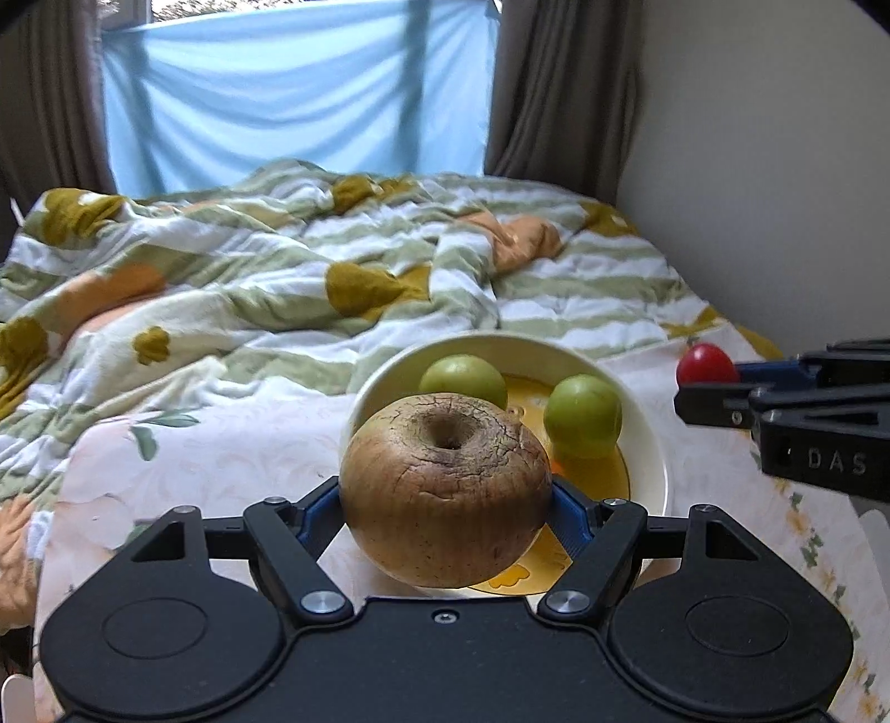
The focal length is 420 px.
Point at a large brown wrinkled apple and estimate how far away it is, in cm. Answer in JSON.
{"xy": [445, 484], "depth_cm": 10.6}
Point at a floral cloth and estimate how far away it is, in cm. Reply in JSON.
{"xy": [222, 445], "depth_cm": 24.9}
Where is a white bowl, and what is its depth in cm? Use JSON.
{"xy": [651, 439], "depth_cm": 24.3}
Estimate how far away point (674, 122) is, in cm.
84.7
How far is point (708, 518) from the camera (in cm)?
8.3
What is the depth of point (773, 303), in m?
0.70
